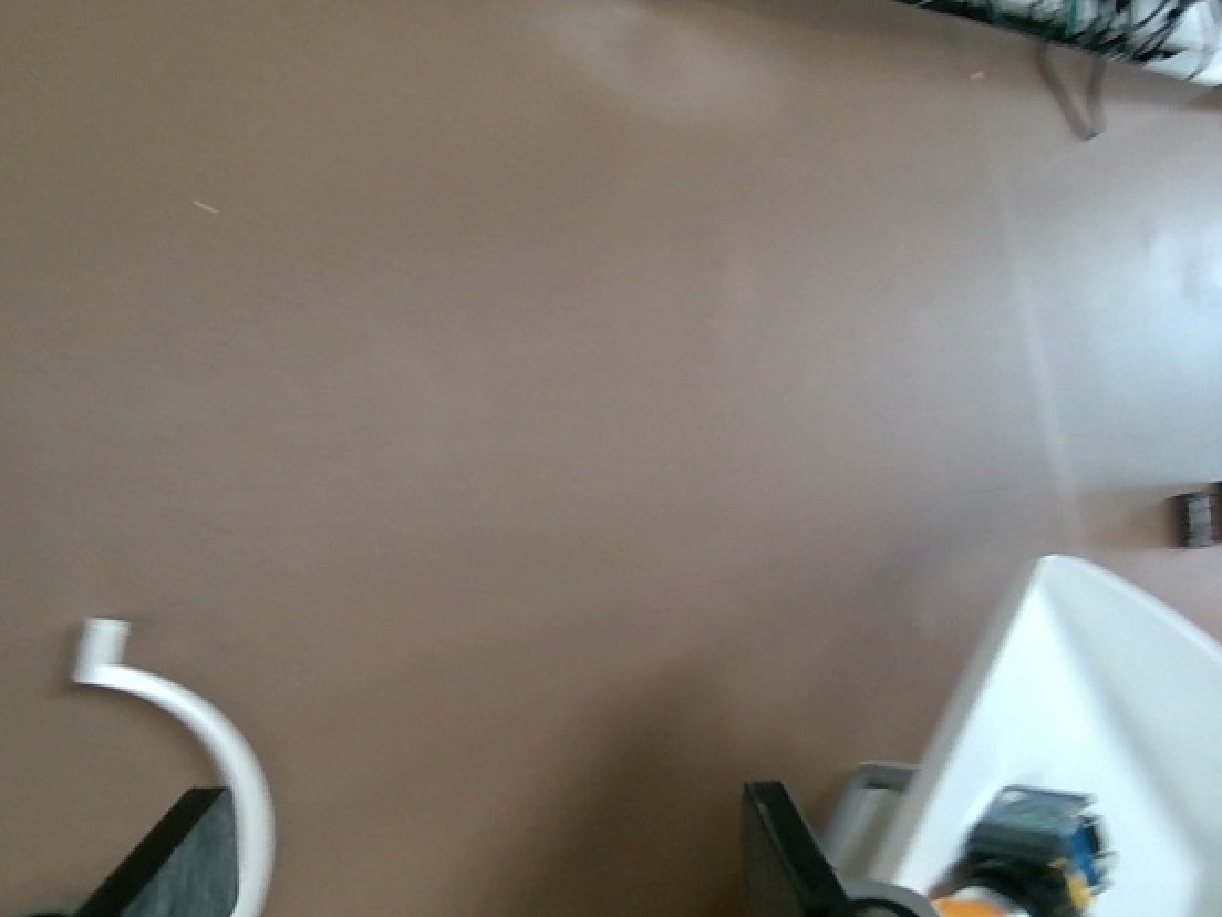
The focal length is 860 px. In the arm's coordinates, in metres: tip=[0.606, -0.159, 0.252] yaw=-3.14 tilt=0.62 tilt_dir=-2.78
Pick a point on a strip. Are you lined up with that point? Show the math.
Strip: at (195, 727)
Where the gripper would land if lowered straight down: (200, 684)
Error right in the picture: about -0.004 m
Error up in the picture: about -0.017 m
Picture right, in the arm's axes = (cos(yaw), sin(yaw)) = (cos(-3.14), sin(-3.14)) = (-1.000, -0.002)
Picture up, in the arm's axes = (-sin(yaw), cos(yaw)) = (0.002, -1.000)
Move = error right * picture right + error up * picture up = -0.004 * (-1.000, -0.002) + (-0.017) * (0.002, -1.000) = (0.004, 0.017) m
Goal = tip + move = (0.606, -0.159) + (0.004, 0.017) = (0.610, -0.142) m
Distance to move = sqrt(0.004^2 + 0.017^2) = 0.017 m
Lined up (within 0.02 m)? 0.017 < 0.02, so yes
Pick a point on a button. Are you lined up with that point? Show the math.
Button: at (1028, 858)
Where the gripper would land if lowered straight down: (200, 684)
Error right in the picture: about 0.331 m
Error up in the picture: about -0.092 m
Picture right, in the arm's axes = (cos(yaw), sin(yaw)) = (cos(-3.14), sin(-3.14)) = (-1.000, -0.002)
Picture up, in the arm's axes = (-sin(yaw), cos(yaw)) = (0.002, -1.000)
Move = error right * picture right + error up * picture up = 0.331 * (-1.000, -0.002) + (-0.092) * (0.002, -1.000) = (-0.331, 0.091) m
Goal = tip + move = (0.606, -0.159) + (-0.331, 0.091) = (0.275, -0.068) m
Distance to move = sqrt((-0.331)^2 + 0.091^2) = 0.343 m
Lined up (within 0.02 m)? 0.343 >= 0.02, so no
